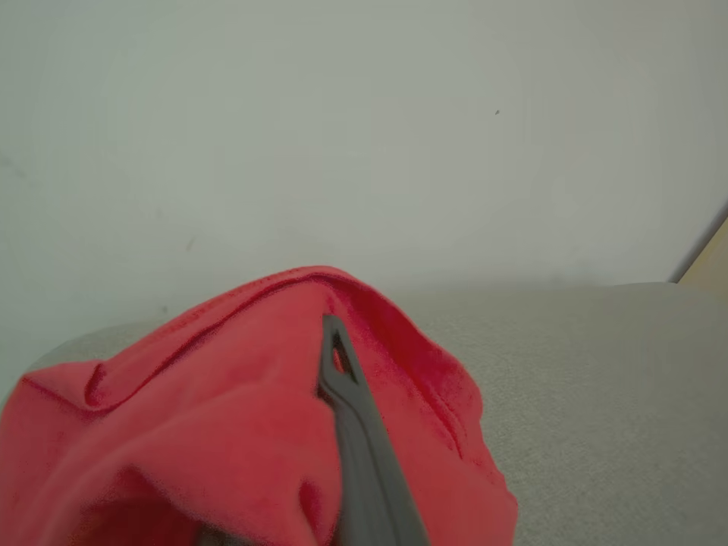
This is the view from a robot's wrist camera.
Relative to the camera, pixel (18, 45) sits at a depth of 24.9 centimetres.
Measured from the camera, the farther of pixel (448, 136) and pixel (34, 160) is pixel (448, 136).
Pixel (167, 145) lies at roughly 32.5 centimetres from the camera.
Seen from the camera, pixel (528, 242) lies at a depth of 57.2 centimetres.
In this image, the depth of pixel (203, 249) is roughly 38.9 centimetres.
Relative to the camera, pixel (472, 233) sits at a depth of 52.2 centimetres.
